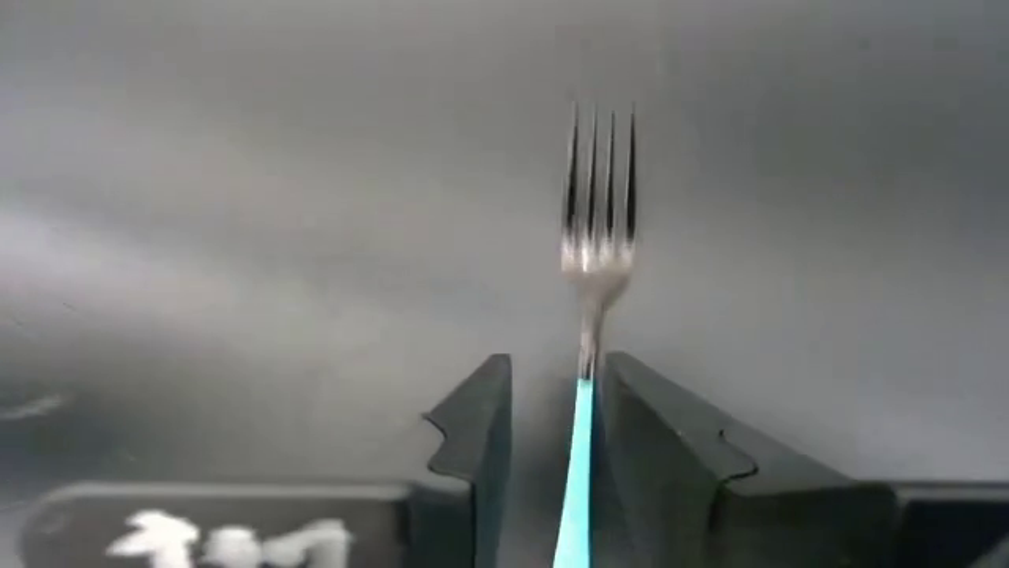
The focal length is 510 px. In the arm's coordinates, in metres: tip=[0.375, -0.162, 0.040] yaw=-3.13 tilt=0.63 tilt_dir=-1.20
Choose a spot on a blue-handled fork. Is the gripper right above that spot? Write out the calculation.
Blue-handled fork: pixel (591, 251)
Going straight down, the gripper lands at: (578, 380)
Error right in the picture ≈ 0.004 m
Error up in the picture ≈ 0.039 m
Picture right, in the arm's axes = (cos(yaw), sin(yaw)) = (cos(-3.13), sin(-3.13)) = (-1.000, -0.012)
Picture up, in the arm's axes = (-sin(yaw), cos(yaw)) = (0.012, -1.000)
Move = error right × picture right + error up × picture up = 0.004 × (-1.000, -0.012) + 0.039 × (0.012, -1.000) = (-0.004, -0.039) m
Goal = tip + move = (0.375, -0.162) + (-0.004, -0.039) = (0.371, -0.201) m
Length of the move = √((-0.004)² + (-0.039)²) = 0.039 m
Lined up (within 0.02 m)? 0.039 ≥ 0.02, so no
